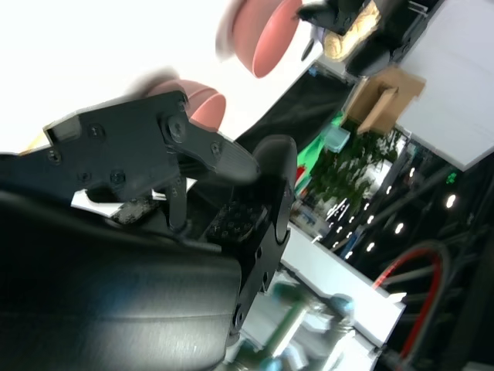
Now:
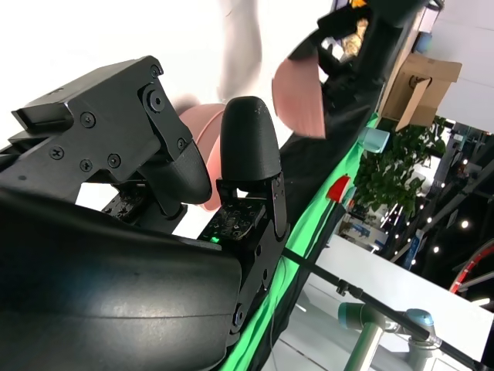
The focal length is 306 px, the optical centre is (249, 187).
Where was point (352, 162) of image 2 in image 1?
[311, 154]
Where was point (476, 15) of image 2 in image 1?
[447, 39]
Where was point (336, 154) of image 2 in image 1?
[298, 144]
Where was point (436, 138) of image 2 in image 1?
[392, 144]
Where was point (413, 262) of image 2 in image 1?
[349, 253]
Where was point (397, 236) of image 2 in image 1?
[340, 228]
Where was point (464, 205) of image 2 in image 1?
[402, 210]
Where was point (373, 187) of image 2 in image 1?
[328, 179]
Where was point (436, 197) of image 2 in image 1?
[381, 198]
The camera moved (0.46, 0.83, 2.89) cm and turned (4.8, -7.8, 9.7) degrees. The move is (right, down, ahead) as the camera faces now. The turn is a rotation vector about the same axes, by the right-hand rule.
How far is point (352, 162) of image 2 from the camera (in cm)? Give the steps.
Same point in image 1: (311, 154)
Lens distortion: small
Without the rotation = (311, 154) rotated by (-4.8, 7.8, -9.7) degrees = (351, 165)
Parallax in y = 165 - 162 = 3 px, too small to triangulate
Depth ~ 102.3 cm
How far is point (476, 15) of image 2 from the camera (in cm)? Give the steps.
Same point in image 1: (447, 39)
Lens distortion: small
Without the rotation = (447, 39) rotated by (-4.8, 7.8, -9.7) degrees = (473, 21)
Parallax in y = 21 - 15 = 6 px, too small to triangulate
Depth ~ 152.8 cm
